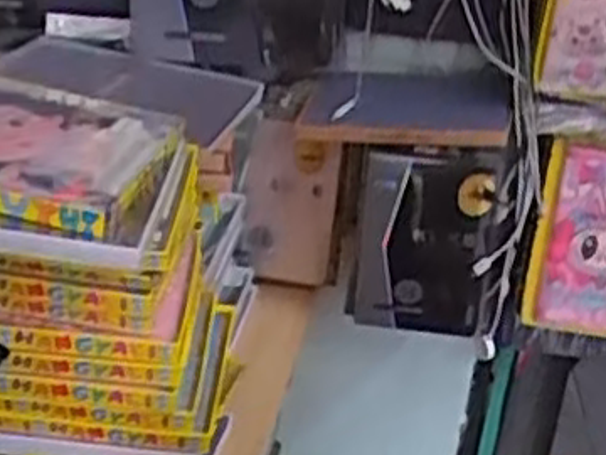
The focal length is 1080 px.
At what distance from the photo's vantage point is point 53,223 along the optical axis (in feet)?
2.650

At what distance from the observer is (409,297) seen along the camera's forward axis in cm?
118.0

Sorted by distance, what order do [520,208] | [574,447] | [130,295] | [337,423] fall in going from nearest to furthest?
[130,295]
[520,208]
[337,423]
[574,447]

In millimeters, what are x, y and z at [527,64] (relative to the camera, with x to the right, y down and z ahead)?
(230, -166, 1101)

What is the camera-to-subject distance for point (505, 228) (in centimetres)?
116.0

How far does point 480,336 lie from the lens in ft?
3.994

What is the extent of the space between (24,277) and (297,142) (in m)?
0.407

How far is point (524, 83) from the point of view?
111.1cm

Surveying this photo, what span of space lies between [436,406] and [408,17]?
0.614 metres

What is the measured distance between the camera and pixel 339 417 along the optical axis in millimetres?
1460

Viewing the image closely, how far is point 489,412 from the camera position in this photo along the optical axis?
4.891 feet

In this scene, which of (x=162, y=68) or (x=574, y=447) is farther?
(x=574, y=447)

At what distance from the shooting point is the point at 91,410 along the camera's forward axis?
855 mm

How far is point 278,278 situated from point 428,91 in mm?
293

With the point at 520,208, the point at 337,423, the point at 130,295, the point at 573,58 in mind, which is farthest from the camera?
the point at 337,423

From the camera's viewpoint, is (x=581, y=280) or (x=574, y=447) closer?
(x=581, y=280)

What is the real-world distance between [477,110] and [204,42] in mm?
304

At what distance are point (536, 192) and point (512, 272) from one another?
10.4cm

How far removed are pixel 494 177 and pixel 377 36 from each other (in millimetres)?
191

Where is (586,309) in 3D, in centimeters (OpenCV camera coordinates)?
(31.9, 9.2, 121.1)

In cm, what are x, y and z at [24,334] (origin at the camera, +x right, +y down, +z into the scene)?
(-21.7, 8.3, 84.8)

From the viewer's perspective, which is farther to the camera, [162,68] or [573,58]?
[162,68]

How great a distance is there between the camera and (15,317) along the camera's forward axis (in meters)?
0.875
